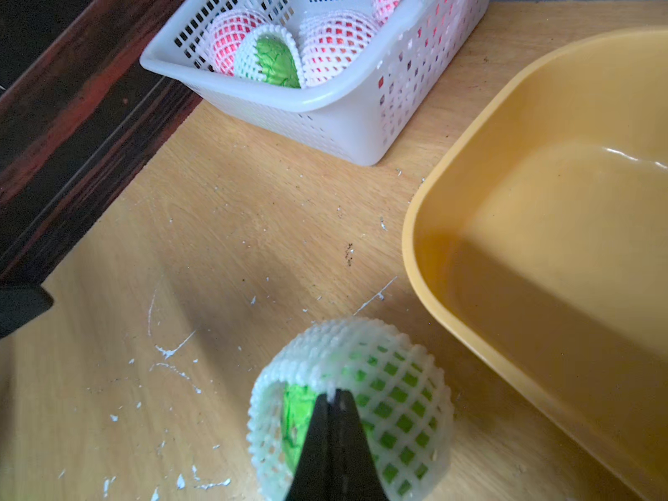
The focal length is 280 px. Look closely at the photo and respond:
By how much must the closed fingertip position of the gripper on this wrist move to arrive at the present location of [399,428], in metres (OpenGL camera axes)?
(0.024, -0.007, -0.001)

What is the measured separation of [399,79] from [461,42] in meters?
0.12

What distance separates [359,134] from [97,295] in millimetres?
377

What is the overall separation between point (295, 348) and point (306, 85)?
22.5 cm

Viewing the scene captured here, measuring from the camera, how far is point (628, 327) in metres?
0.14

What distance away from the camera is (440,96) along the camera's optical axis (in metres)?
0.25

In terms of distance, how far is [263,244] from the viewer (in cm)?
26.7

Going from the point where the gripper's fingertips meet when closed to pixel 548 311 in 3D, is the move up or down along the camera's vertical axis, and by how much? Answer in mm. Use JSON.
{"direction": "up", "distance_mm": 19}

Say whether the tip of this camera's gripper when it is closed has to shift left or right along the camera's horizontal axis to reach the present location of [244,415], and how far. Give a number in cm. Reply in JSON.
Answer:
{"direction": "left", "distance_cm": 6.4}

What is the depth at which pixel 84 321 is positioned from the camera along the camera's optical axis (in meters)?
0.34

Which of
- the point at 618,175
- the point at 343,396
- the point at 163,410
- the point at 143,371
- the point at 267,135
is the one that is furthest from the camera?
the point at 267,135

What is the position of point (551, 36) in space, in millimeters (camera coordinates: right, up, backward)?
(178, 163, -232)

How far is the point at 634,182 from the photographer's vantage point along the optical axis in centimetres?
16.2

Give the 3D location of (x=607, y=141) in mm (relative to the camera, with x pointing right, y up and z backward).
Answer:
(164, 61, -172)

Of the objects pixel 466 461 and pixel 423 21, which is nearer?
pixel 466 461

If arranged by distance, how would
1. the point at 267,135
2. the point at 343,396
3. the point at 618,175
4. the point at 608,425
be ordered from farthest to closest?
the point at 267,135
the point at 618,175
the point at 608,425
the point at 343,396

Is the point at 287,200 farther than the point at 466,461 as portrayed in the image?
Yes

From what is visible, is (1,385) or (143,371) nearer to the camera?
(143,371)

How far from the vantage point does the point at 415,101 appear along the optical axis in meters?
0.23

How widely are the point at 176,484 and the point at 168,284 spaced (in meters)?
0.17

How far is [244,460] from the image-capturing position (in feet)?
0.63

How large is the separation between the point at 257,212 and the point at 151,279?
150 millimetres

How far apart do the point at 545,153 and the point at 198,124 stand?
44.6 cm

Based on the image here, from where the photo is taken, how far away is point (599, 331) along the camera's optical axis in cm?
14.3

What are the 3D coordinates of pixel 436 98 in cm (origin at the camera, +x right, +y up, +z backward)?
(9.2, 12.8, -25.3)

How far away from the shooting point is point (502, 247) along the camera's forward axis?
6.94 inches

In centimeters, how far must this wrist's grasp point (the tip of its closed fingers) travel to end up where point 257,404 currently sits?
4.4
